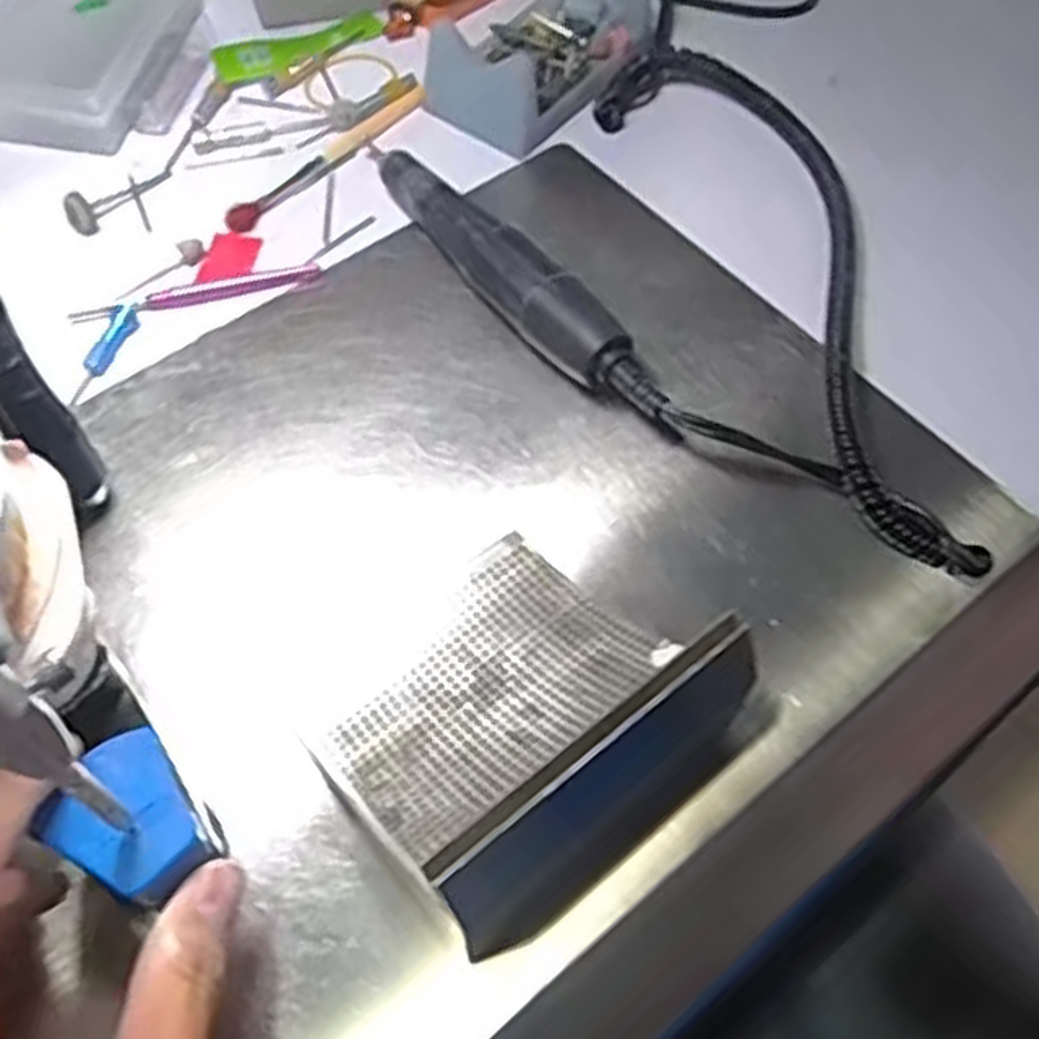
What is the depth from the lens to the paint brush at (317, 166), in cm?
45.9
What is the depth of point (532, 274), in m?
0.394
